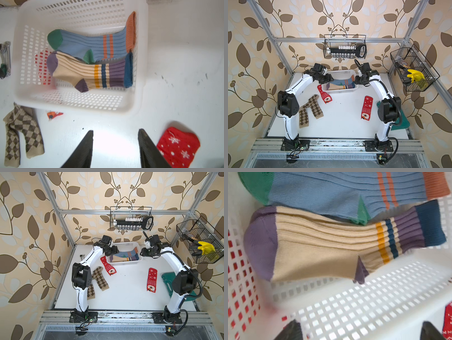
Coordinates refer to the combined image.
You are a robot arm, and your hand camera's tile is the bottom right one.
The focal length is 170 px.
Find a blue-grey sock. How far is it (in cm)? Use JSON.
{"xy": [324, 188], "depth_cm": 23.0}
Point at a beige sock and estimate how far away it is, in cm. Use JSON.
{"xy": [324, 245], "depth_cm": 23.3}
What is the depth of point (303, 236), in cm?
21.6
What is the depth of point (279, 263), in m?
0.200
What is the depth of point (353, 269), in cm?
24.7
